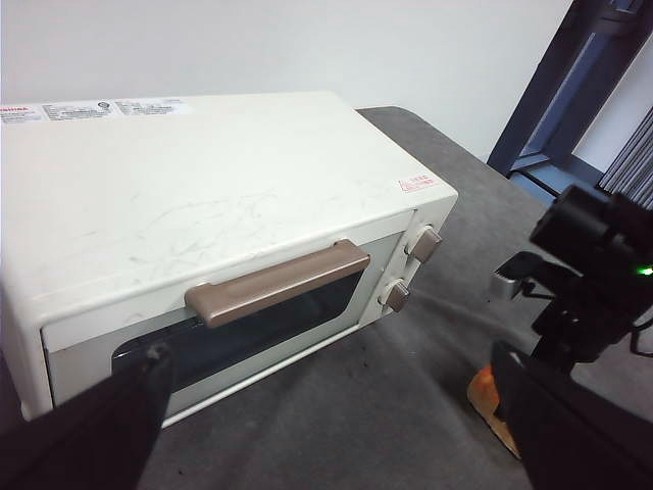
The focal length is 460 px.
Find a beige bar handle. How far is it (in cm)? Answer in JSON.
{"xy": [220, 303], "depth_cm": 27.3}
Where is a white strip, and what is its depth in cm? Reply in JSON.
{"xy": [324, 342], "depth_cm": 48.6}
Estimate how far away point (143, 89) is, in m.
0.671
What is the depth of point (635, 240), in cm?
34.3
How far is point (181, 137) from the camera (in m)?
0.373
